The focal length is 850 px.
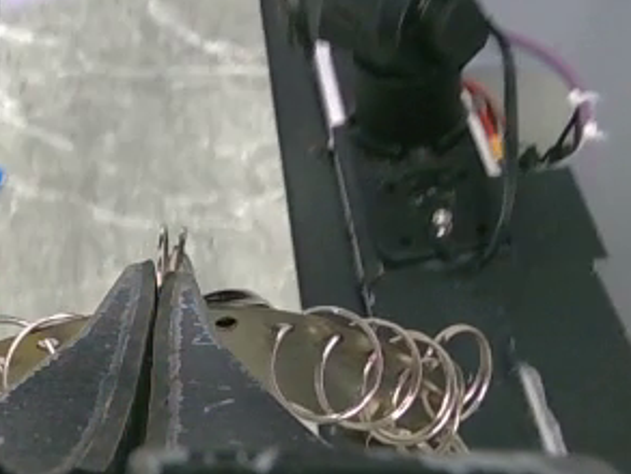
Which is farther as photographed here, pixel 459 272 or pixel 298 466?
pixel 459 272

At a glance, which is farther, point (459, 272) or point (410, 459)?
point (459, 272)

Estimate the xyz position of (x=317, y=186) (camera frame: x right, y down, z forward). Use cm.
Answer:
(0.0, -3.1, 51.2)

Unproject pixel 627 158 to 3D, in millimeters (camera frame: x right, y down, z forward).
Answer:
(172, -45, 495)

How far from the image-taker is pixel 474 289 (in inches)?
17.62

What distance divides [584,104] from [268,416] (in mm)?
474

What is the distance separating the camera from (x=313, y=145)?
1.758 ft

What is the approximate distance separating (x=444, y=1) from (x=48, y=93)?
319 millimetres

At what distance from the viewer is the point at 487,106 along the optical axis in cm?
52.9

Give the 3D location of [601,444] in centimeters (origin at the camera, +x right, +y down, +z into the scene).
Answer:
(12.2, 9.0, 39.0)

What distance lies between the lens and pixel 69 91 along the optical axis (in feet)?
1.95

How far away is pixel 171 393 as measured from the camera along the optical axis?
9.1cm

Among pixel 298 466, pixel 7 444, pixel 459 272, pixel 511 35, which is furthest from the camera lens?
pixel 511 35

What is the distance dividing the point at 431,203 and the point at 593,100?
5.12 inches

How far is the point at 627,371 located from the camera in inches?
16.21

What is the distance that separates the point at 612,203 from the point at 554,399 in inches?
4.94

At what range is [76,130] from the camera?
56.6 cm

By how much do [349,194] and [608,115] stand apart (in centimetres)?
16.0

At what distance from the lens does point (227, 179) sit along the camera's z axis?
521 mm

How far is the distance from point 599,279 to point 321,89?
0.707 ft

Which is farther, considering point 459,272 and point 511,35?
point 511,35

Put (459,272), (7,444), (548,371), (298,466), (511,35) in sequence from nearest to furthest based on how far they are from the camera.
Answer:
(298,466) → (7,444) → (548,371) → (459,272) → (511,35)

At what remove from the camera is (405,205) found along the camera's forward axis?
18.71 inches
